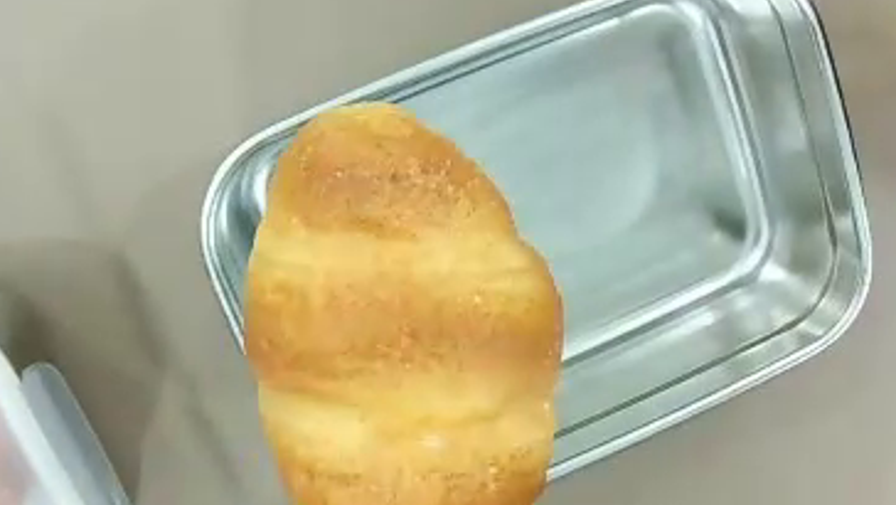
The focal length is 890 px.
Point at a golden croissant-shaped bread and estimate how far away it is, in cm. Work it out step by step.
Position in the image: (402, 306)
Edge pixels: (270, 434), (550, 449)
Size in the image = √((550 − 270)² + (449 − 434)²) = 280 px
Physical size ≈ 3.5 cm
Depth = focal length × physical size ÷ size in the image = 890 × 3.5 ÷ 280 = 11.1 cm
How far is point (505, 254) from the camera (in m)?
0.11
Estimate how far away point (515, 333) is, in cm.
10.6
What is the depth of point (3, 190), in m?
0.27
